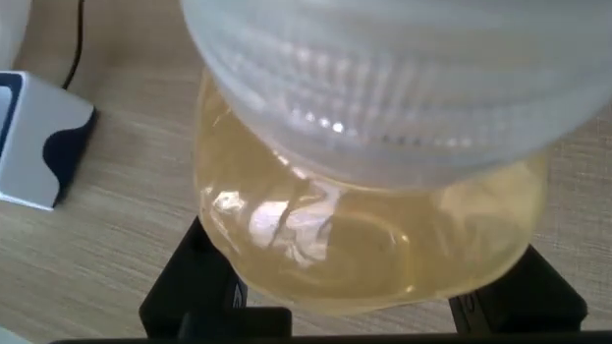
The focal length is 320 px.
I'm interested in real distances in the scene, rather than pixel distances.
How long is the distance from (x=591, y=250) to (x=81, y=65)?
511mm

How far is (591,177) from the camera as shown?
0.179m

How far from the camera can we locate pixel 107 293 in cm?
25.0

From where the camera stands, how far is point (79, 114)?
31.3 centimetres

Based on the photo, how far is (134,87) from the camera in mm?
337

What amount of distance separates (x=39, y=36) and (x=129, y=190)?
11.29 inches

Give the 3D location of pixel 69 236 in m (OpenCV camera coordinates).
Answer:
(-0.214, 0.058, 0.285)

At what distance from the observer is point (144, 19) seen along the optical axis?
380 mm

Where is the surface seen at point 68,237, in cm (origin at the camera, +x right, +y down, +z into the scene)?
(-21.4, 5.9, 28.5)

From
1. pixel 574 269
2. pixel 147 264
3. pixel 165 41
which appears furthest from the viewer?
pixel 165 41

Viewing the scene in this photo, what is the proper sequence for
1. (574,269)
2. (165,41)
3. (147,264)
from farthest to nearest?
(165,41), (147,264), (574,269)

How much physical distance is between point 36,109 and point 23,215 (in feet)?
0.373

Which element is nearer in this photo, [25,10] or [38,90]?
[38,90]

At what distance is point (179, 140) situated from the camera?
0.288 m

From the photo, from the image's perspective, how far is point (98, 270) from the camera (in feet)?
0.856

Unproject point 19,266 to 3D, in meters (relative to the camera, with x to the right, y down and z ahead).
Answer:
(-0.262, 0.087, 0.290)

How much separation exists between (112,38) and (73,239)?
24.9 cm

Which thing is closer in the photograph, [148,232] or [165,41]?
[148,232]

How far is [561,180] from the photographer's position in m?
0.183

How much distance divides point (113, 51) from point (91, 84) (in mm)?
47

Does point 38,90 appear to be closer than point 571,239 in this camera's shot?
No

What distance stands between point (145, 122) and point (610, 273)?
361 millimetres

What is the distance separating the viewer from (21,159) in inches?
10.62
